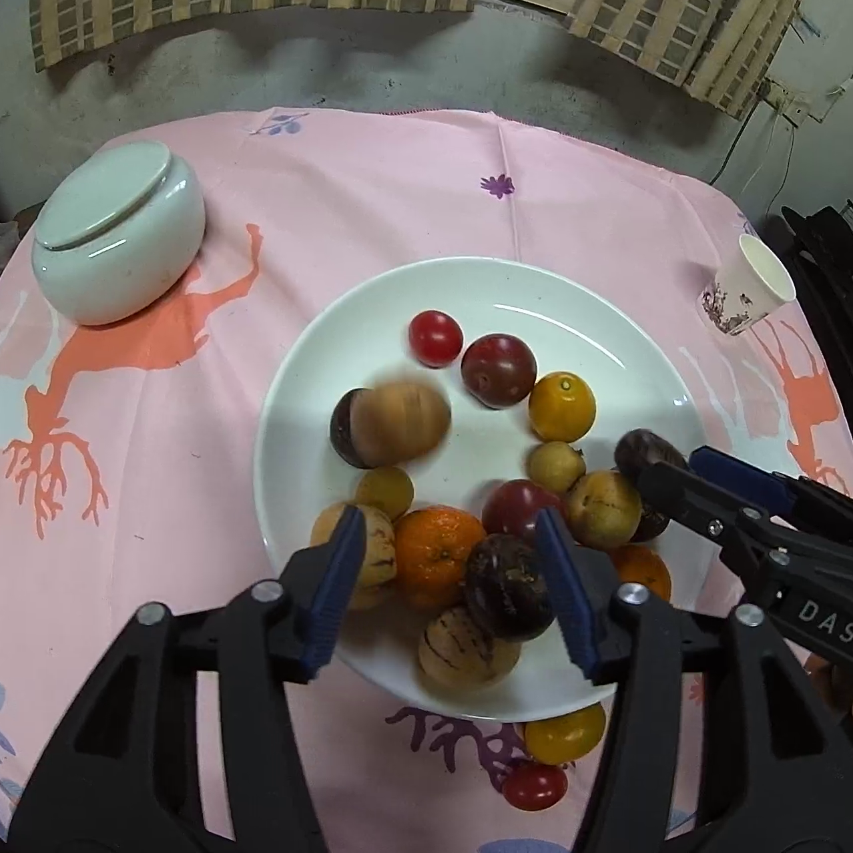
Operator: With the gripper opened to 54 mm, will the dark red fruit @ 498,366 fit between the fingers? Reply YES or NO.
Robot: YES
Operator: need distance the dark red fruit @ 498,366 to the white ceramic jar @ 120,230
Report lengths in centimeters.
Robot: 23.4 cm
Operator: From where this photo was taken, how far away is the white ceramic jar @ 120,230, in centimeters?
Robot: 16.3 cm
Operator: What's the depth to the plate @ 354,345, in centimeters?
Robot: 21.7 cm
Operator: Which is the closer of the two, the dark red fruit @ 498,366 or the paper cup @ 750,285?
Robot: the dark red fruit
